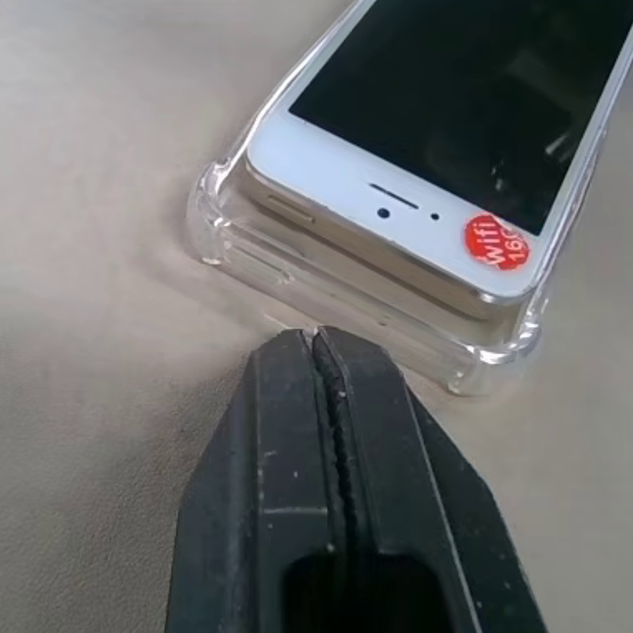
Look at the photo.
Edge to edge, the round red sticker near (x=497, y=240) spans 11 mm.
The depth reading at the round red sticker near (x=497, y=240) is 109 mm.
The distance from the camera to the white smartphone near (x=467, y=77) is 128 mm.
